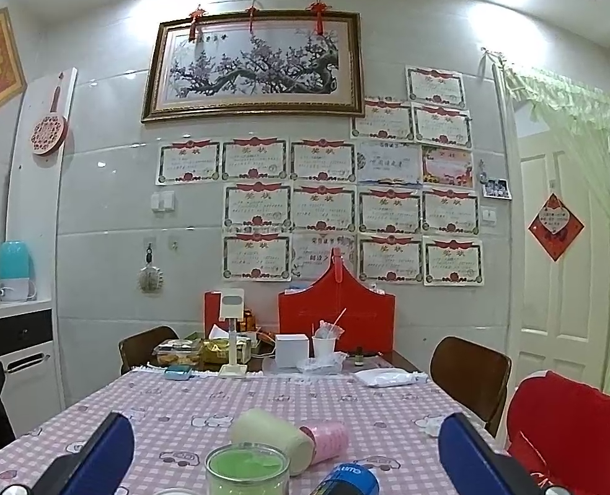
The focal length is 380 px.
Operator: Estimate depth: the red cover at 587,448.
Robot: 0.49 meters
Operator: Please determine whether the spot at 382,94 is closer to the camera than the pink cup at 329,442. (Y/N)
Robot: N
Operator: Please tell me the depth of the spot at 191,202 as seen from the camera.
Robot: 1.56 meters
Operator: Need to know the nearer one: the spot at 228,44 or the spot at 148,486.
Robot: the spot at 148,486
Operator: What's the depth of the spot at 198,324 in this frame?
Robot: 1.52 meters
